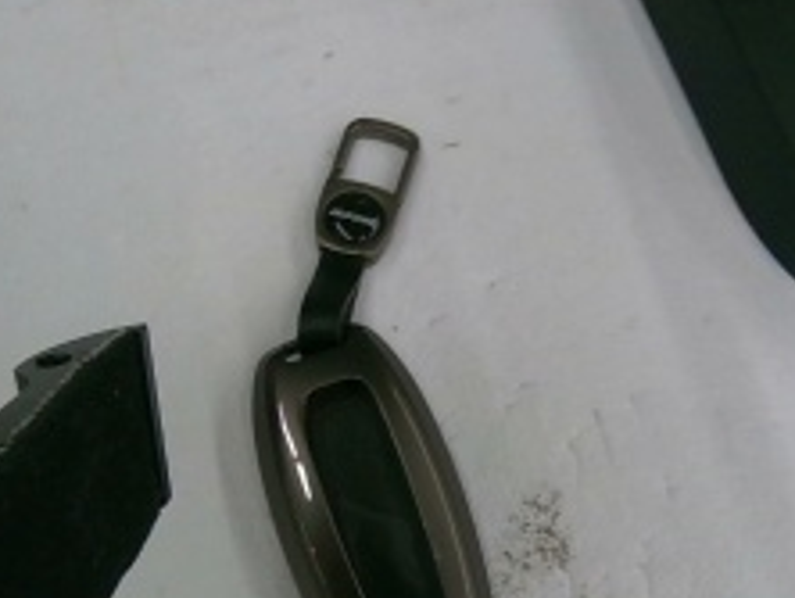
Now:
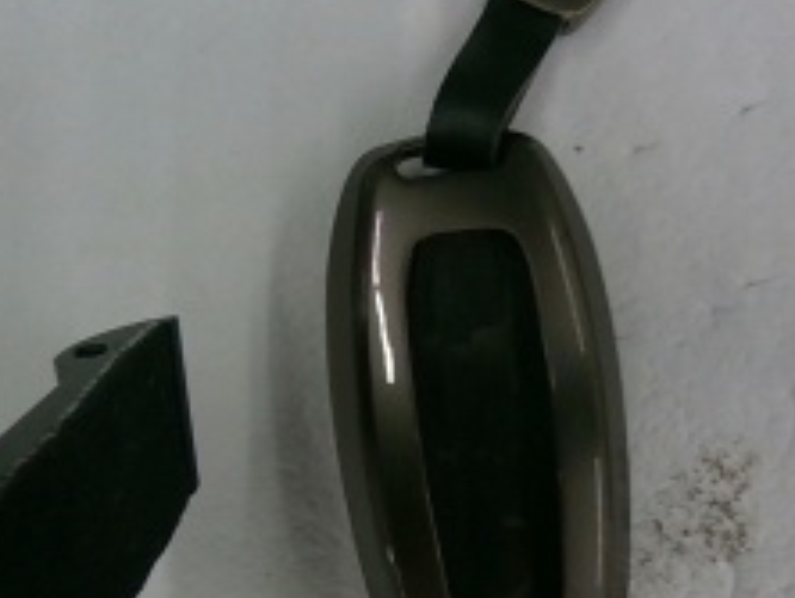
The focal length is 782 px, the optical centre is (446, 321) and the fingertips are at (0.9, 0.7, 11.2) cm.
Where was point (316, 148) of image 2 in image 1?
[232, 363]
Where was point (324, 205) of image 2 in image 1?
[243, 396]
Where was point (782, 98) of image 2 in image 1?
[511, 274]
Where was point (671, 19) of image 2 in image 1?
[433, 244]
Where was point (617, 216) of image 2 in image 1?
[429, 362]
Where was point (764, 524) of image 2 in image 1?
[577, 537]
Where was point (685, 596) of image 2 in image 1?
out of view
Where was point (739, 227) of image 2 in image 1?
[507, 352]
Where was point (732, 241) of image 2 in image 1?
[505, 362]
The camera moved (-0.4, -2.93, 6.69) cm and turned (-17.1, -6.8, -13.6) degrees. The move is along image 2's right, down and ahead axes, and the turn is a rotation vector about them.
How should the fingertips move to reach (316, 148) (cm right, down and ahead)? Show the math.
Match in image 1: (232, 363)
Lens distortion: small
Without the rotation = (232, 363) rotated by (17.1, 6.8, 13.6) degrees = (347, 88)
Parallax in y = 88 - 148 = -60 px
Pixels from centre = 88 - 321 = -233 px
Depth = (focal length * move down - pixels from centre * move ahead) / parallax = (782 * (-2.93) - (-233) * 6.69) / (-60) = (-2291.26 - (-1558.77)) / (-60) = -732.49 / (-60) = 12.2 cm
Right of the camera = (x - centre x) * depth / focal length = (316 - 446) * 12.2 / 782 = -2.0 cm
Down from the camera = (y - centre y) * depth / focal length = (148 - 321) * 12.2 / 782 = -2.7 cm
Offset = (right, down, depth) - fingertips = (-2.0, -2.7, 12.2) - (0.9, 0.7, 11.2) = (-2.9, -3.4, 1.0) cm
If I closed now, would that point be between the fingertips? no
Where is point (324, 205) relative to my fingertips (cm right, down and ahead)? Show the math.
Match in image 1: (243, 396)
Lens distortion: small
Without the rotation = (243, 396) rotated by (17.1, 6.8, 13.6) degrees = (352, 124)
Parallax in y = 124 - 205 = -81 px
Pixels from centre = 124 - 321 = -197 px
Depth = (focal length * move down - pixels from centre * move ahead) / parallax = (782 * (-2.93) - (-197) * 6.69) / (-81) = (-2291.26 - (-1317.93)) / (-81) = -973.33 / (-81) = 12.0 cm
Right of the camera = (x - centre x) * depth / focal length = (324 - 446) * 12.0 / 782 = -1.9 cm
Down from the camera = (y - centre y) * depth / focal length = (205 - 321) * 12.0 / 782 = -1.8 cm
Offset = (right, down, depth) - fingertips = (-1.9, -1.8, 12.0) - (0.9, 0.7, 11.2) = (-2.8, -2.5, 0.8) cm
If I closed now, would that point be between the fingertips? no
